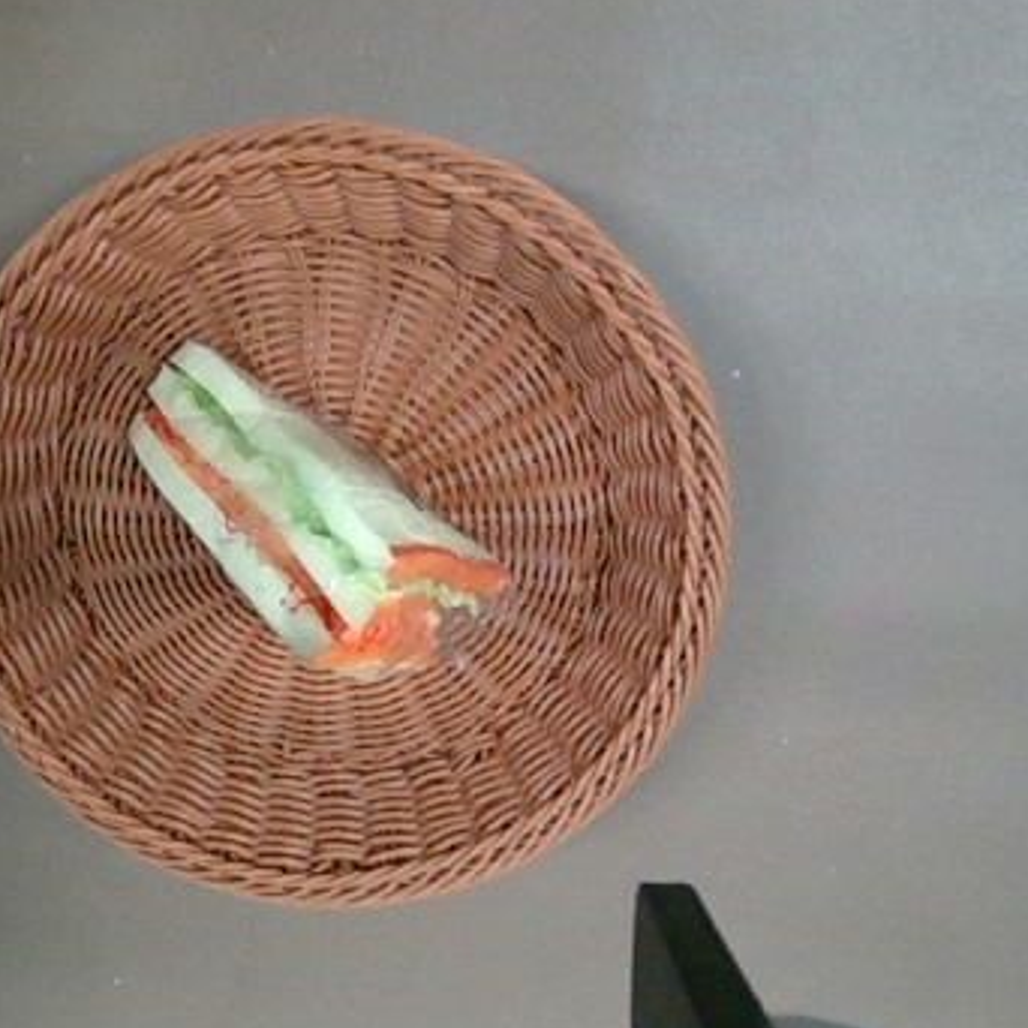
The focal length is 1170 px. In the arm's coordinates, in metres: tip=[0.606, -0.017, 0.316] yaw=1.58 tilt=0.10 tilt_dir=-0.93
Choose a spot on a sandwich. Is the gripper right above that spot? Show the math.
Sandwich: pixel (350, 569)
Where the gripper would land: (390, 562)
Error right in the image ~ -0.012 m
Error up in the image ~ -0.003 m
Image right, in the arm's axes = (cos(yaw), sin(yaw)) = (cos(1.58), sin(1.58)) = (-0.009, 1.000)
Image up, in the arm's axes = (-sin(yaw), cos(yaw)) = (-1.000, -0.009)
Move = error right * image right + error up * image up = -0.012 * (-0.009, 1.000) + (-0.003) * (-1.000, -0.009) = (0.003, -0.012) m
Goal = tip + move = (0.606, -0.017) + (0.003, -0.012) = (0.609, -0.029) m
Distance to move = sqrt(0.003**2 + (-0.012)**2) = 0.012 m
Lined up (within 0.02 m)? 0.012 < 0.02, so yes
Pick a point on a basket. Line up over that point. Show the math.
Basket: pixel (395, 278)
Where the gripper would land: (390, 562)
Error right in the image ~ -0.004 m
Error up in the image ~ 0.081 m
Image right, in the arm's axes = (cos(yaw), sin(yaw)) = (cos(1.58), sin(1.58)) = (-0.009, 1.000)
Image up, in the arm's axes = (-sin(yaw), cos(yaw)) = (-1.000, -0.009)
Move = error right * image right + error up * image up = -0.004 * (-0.009, 1.000) + 0.081 * (-1.000, -0.009) = (-0.081, -0.005) m
Goal = tip + move = (0.606, -0.017) + (-0.081, -0.005) = (0.525, -0.022) m
Distance to move = sqrt((-0.081)**2 + (-0.005)**2) = 0.081 m
Lined up already (within 0.02 m)? 0.081 >= 0.02, so no
